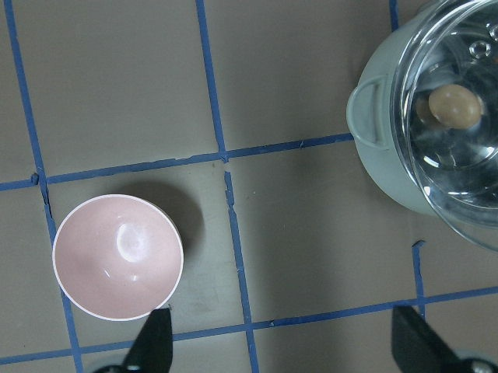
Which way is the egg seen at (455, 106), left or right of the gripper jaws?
Right
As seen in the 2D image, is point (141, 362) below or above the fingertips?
Below
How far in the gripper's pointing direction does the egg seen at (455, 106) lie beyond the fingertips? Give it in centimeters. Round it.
25 cm
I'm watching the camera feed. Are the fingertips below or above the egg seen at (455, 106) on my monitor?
Below
